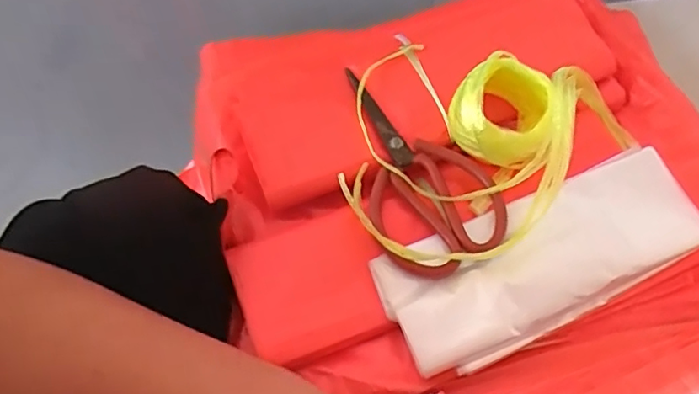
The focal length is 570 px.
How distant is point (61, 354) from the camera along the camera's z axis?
0.312 m

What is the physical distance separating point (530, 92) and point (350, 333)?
0.239 metres

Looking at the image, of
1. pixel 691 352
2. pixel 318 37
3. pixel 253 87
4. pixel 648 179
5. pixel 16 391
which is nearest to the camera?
pixel 16 391

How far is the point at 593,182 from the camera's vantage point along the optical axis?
0.458 m

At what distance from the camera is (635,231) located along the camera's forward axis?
1.425ft

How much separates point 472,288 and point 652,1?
0.468 metres

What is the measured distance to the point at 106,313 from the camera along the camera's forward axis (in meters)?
0.334

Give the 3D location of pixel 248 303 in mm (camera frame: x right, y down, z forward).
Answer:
(-76, 81, 446)

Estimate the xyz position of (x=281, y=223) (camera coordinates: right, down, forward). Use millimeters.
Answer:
(-56, 22, 489)

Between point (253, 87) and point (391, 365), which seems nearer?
point (391, 365)

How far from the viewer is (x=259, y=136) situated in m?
0.488

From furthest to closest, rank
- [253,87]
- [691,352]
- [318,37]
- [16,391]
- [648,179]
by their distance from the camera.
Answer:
[318,37] > [253,87] > [648,179] > [691,352] > [16,391]

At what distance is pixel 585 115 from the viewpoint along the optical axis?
51.0cm

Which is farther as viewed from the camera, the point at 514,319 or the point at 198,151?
the point at 198,151

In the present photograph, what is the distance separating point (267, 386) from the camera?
0.326 m

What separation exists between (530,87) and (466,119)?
58mm

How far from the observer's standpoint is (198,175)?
642mm

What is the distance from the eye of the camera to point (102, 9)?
2.861ft

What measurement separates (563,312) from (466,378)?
8.9cm

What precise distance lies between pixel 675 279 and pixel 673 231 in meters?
0.045

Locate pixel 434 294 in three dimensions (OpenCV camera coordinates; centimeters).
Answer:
(6.4, 7.4, 43.4)

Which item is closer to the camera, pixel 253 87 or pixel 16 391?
pixel 16 391

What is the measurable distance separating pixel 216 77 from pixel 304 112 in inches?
5.05
